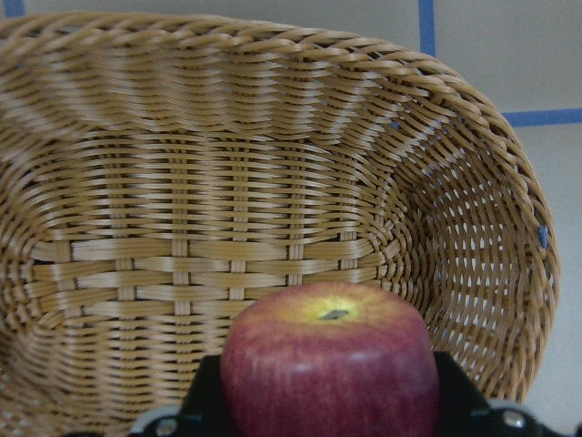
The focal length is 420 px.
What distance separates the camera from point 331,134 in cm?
24.5

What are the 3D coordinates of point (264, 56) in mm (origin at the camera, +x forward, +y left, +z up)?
(194, 13, 74)

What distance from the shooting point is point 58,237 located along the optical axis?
0.743 feet

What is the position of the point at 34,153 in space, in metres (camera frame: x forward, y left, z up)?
(0.221, 0.136, 0.034)

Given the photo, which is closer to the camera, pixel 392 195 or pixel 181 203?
pixel 181 203

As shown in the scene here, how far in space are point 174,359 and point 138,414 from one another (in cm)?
3.7

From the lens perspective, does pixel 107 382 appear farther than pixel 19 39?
Yes

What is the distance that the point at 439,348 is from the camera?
26.5 cm

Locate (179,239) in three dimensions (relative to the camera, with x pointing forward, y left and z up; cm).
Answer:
(23.6, 6.3, -1.2)

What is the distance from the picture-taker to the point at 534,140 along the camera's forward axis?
28.8 cm

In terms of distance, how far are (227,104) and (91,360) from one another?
0.159 metres

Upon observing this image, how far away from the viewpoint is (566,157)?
294 millimetres

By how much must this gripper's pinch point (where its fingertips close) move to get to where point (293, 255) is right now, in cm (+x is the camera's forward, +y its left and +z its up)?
(9.1, 1.2, 3.6)

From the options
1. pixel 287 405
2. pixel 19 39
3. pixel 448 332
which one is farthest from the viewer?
pixel 448 332

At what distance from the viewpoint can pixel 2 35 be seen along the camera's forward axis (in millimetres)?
169

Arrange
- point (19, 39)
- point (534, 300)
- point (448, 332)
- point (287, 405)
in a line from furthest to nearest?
point (448, 332)
point (534, 300)
point (19, 39)
point (287, 405)

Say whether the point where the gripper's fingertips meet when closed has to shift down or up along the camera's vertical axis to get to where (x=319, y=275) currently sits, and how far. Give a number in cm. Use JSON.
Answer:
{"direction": "up", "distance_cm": 2.3}

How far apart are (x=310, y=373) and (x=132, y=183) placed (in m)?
0.156

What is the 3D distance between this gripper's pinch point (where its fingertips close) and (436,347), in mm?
134

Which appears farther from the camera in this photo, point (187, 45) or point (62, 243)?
point (62, 243)

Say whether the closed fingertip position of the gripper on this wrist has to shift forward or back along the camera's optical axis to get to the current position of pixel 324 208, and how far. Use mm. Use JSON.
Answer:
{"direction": "forward", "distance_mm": 93}

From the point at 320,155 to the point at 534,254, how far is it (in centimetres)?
12.7

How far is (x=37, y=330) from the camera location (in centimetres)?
22.6

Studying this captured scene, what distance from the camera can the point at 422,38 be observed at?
0.267 meters

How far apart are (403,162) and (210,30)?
13.2 cm

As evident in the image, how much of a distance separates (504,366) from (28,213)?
0.268 metres

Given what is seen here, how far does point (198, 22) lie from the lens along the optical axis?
0.595 ft
